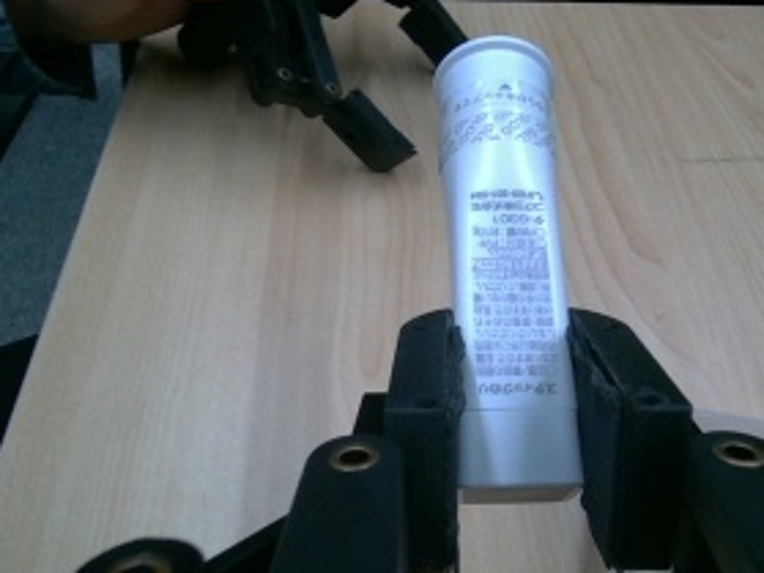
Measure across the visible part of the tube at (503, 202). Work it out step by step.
Actual span ≈ 7.4 cm
Edge pixels: (494, 36), (521, 496)
Span in the image = √((521 - 494)² + (496 - 36)²) = 461 px
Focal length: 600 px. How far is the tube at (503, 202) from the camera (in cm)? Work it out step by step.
Depth = focal length × actual span / span in the image = 600 × 7.4 / 461 = 9.6 cm
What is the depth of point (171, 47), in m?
0.335
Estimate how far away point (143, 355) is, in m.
0.225
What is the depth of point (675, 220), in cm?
28.6
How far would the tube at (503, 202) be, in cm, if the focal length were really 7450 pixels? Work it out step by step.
Depth = focal length × actual span / span in the image = 7450 × 7.4 / 461 = 119.6 cm
